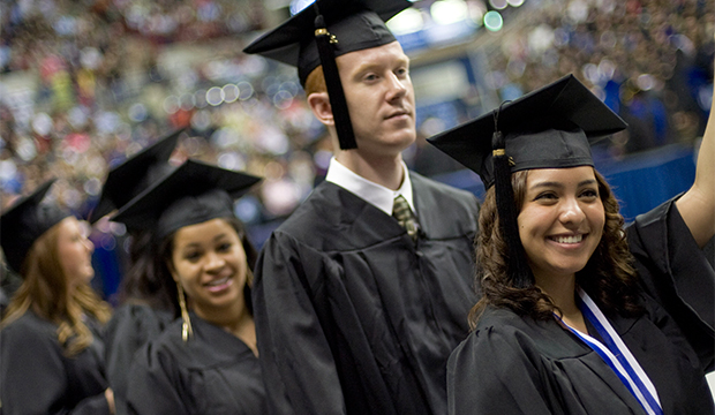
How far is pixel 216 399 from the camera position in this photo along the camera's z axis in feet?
7.98

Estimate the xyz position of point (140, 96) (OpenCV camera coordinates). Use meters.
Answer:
(-5.55, -2.84, 17.06)

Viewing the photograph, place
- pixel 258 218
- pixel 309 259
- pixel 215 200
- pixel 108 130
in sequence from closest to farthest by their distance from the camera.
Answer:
1. pixel 309 259
2. pixel 215 200
3. pixel 258 218
4. pixel 108 130

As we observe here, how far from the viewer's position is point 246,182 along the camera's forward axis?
298cm

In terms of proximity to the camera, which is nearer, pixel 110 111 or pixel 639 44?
pixel 639 44

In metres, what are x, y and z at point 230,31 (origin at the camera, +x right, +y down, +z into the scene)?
(-3.92, -5.41, 20.56)

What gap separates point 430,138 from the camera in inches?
70.3

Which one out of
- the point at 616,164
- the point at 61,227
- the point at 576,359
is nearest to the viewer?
the point at 576,359

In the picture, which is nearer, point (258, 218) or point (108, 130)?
point (258, 218)

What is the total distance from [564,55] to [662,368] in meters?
8.99

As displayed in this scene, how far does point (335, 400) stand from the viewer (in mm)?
1957

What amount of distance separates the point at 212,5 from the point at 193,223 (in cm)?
1963

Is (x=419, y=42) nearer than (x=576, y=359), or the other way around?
(x=576, y=359)

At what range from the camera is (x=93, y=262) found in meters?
9.28

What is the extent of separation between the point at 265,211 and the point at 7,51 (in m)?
11.2

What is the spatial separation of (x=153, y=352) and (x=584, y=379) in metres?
1.65

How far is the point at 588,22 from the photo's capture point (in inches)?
373

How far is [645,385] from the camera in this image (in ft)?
5.21

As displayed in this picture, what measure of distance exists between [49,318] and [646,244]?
267 centimetres

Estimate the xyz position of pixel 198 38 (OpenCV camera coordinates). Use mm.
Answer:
(-4756, -5067, 20031)

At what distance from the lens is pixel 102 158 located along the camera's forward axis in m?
14.2

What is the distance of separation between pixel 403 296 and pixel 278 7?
1877 centimetres

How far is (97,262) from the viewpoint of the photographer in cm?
927
